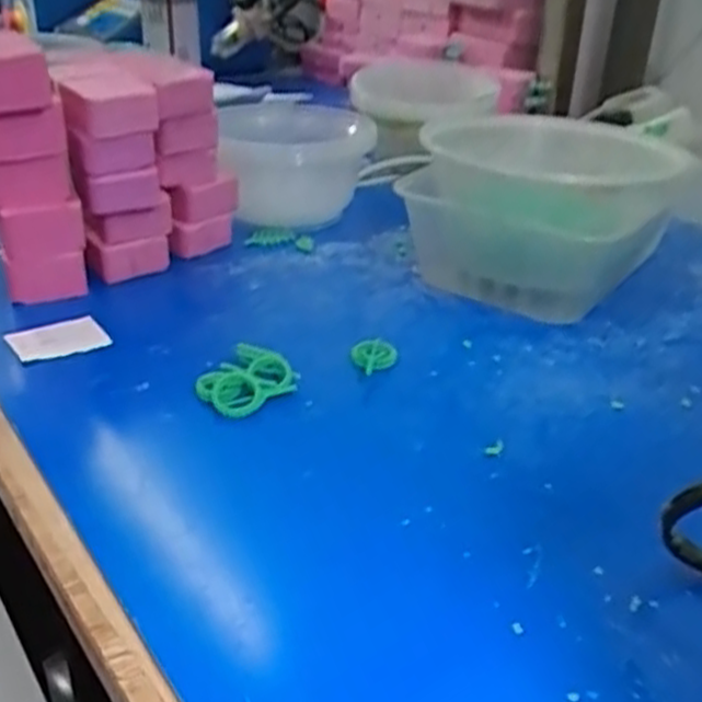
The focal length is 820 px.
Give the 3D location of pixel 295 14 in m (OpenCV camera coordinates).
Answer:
(-0.083, -0.497, 1.212)

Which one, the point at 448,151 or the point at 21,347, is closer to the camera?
the point at 21,347

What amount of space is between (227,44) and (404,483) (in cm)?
85.0

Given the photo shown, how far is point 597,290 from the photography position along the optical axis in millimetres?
503

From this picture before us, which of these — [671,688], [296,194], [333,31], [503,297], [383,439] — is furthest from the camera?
[333,31]

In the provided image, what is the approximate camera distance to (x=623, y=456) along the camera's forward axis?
1.277 feet

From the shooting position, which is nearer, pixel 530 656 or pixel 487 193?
pixel 530 656

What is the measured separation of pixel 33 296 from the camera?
505 millimetres

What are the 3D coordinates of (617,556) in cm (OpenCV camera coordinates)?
(10.4, 8.1, 32.6)

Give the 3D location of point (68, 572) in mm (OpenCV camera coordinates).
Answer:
(-107, 84, 310)

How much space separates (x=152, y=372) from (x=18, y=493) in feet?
0.34

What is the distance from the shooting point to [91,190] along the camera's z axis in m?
0.49

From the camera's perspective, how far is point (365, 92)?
784mm

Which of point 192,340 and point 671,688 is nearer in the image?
point 671,688

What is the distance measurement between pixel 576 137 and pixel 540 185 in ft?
0.35

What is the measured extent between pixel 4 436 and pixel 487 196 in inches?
11.43

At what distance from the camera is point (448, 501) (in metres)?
0.35

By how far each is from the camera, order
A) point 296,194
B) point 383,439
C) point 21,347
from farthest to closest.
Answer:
point 296,194 > point 21,347 > point 383,439

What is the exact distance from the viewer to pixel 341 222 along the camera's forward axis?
2.061 ft

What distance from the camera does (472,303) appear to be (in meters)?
0.52

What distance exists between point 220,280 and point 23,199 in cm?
13.1

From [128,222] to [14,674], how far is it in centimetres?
26.9

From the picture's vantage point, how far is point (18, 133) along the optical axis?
0.45 meters
